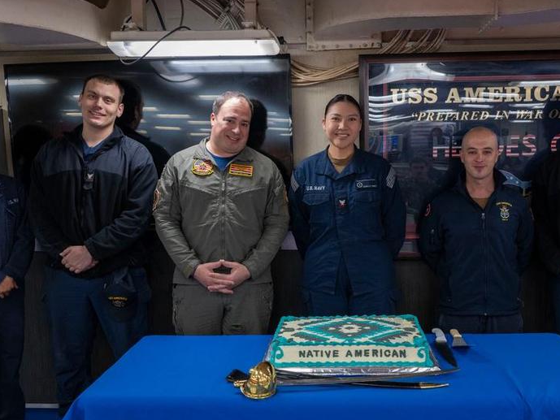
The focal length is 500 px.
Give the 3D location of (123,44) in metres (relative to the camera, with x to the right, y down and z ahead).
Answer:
(-0.78, -0.83, 2.54)

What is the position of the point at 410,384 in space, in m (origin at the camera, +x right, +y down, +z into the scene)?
(0.38, 0.51, 1.44)

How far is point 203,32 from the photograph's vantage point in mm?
2444

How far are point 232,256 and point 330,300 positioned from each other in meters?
0.57

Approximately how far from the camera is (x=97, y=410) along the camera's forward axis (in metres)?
1.46

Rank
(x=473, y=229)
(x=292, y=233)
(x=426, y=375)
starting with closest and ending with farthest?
(x=426, y=375) → (x=473, y=229) → (x=292, y=233)

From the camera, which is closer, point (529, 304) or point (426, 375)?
point (426, 375)

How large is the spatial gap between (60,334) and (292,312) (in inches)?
52.5

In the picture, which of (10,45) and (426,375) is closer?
(426,375)

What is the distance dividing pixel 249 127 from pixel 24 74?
1.43 m

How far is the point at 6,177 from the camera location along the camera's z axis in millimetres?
2916

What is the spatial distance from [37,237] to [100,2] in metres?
1.44

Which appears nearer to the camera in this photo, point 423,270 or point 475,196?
point 475,196

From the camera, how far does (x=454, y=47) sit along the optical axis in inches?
117

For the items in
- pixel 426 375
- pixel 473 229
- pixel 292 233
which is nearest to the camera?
pixel 426 375

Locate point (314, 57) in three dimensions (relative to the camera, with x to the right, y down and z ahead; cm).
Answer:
(22, -94, 309)

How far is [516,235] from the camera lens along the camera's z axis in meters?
2.61

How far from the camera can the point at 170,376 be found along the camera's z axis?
5.16 feet

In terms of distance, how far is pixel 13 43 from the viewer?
304 cm

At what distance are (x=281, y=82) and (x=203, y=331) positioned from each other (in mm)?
1503

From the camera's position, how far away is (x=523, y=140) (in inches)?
116

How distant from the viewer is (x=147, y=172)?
112 inches

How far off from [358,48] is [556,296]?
6.03 ft
